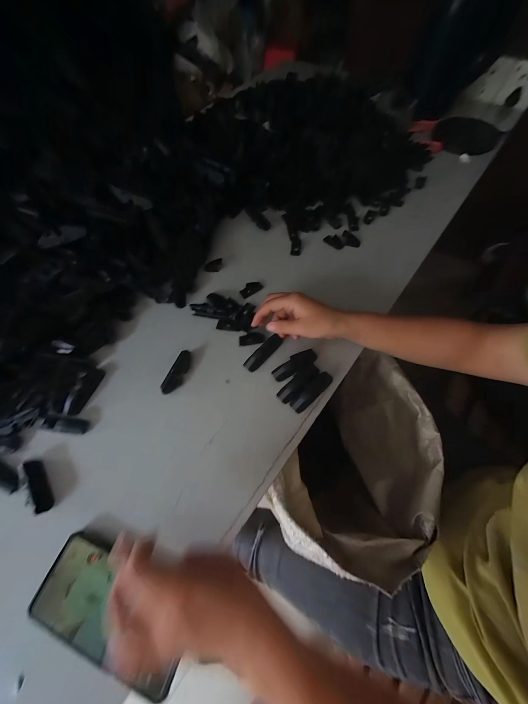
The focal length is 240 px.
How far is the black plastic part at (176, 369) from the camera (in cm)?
36.0
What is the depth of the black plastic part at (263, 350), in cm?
36.7
